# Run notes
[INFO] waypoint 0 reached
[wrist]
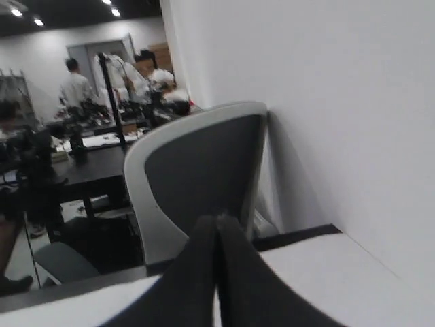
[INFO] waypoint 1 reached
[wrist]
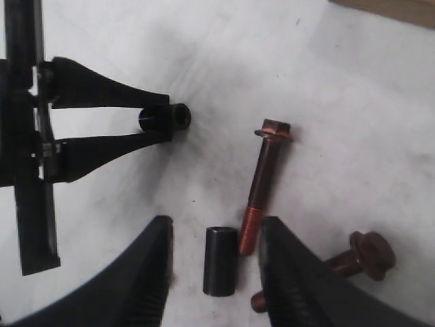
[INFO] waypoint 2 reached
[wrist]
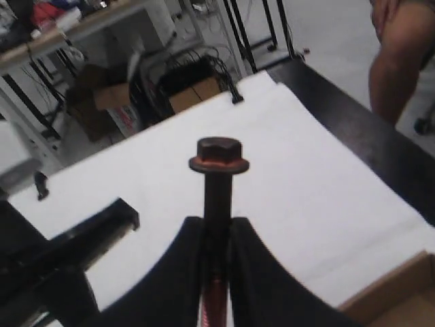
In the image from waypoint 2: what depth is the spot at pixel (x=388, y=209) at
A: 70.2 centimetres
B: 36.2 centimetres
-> B
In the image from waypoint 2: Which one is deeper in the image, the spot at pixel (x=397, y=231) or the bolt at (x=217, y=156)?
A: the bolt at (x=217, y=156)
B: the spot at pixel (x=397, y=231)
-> B
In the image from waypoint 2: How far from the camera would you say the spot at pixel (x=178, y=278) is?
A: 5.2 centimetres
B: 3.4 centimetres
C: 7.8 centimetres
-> C
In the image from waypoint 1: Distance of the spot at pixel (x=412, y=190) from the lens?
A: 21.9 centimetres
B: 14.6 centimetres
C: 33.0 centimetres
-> B
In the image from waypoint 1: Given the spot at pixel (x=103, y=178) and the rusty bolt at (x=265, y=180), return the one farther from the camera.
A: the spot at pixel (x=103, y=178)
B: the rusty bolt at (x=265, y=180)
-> A
